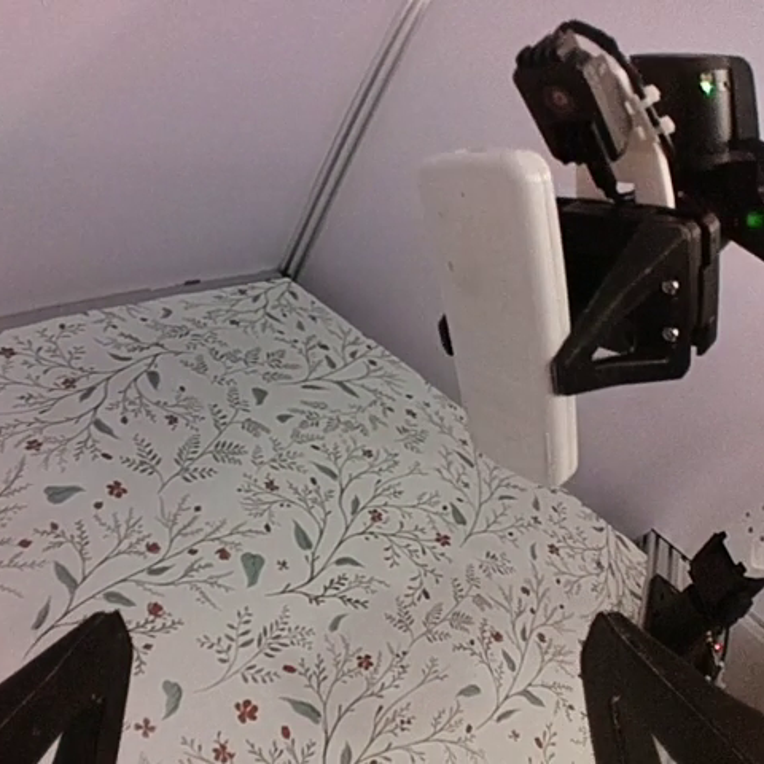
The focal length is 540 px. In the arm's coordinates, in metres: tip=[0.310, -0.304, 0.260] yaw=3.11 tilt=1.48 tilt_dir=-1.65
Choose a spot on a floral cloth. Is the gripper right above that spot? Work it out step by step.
Floral cloth: at (212, 465)
Where the gripper would land: below the picture
Gap right in the picture ≈ -0.024 m
Gap up in the picture ≈ 0.309 m
Picture right, in the arm's axes = (cos(yaw), sin(yaw)) = (cos(3.11), sin(3.11)) = (-1.000, 0.032)
Picture up, in the arm's axes = (-sin(yaw), cos(yaw)) = (-0.032, -1.000)
Move = gap right * picture right + gap up * picture up = -0.024 * (-1.000, 0.032) + 0.309 * (-0.032, -1.000) = (0.014, -0.310) m
New position = tip + move = (0.310, -0.304) + (0.014, -0.310) = (0.324, -0.614) m
Distance to move = sqrt(0.014^2 + (-0.310)^2) = 0.310 m
Lined up (within 0.02 m)? 0.310 >= 0.02, so no
